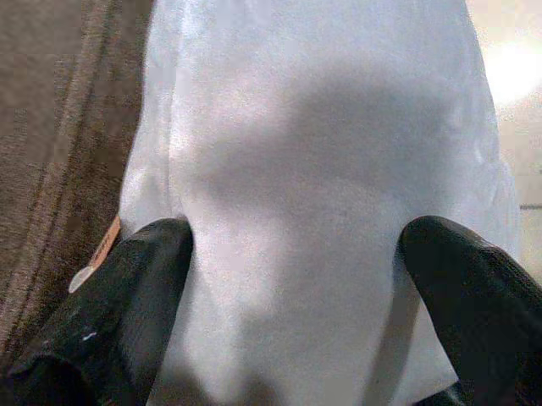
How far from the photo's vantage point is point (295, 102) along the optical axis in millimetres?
94

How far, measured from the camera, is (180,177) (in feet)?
0.319

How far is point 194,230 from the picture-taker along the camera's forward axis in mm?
97

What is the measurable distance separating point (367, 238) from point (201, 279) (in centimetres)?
4.8

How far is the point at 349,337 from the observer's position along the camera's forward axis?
9.9cm

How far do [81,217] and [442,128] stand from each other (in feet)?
0.448

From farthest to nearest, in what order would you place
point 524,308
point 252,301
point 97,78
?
point 97,78
point 252,301
point 524,308

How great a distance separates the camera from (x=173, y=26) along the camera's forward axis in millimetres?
108

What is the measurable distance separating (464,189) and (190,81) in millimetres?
96

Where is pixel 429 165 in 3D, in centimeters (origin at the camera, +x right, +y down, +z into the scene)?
(4.9, -1.2, 10.7)

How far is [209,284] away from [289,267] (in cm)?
2.3

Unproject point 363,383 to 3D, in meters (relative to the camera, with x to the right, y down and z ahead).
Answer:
(0.028, 0.054, 0.104)

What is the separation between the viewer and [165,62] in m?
0.109

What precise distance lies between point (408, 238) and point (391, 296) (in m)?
0.018

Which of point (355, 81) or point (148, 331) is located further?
point (355, 81)

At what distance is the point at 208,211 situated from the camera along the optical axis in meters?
0.095

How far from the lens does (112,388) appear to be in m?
0.062

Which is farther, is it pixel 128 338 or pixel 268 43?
pixel 268 43

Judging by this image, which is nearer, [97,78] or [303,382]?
[303,382]

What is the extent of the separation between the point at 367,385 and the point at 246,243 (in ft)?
0.191

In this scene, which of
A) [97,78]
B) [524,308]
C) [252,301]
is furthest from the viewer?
[97,78]

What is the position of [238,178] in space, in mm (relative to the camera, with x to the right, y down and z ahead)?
(-9, -7, 94)

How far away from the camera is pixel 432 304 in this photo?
0.087 meters
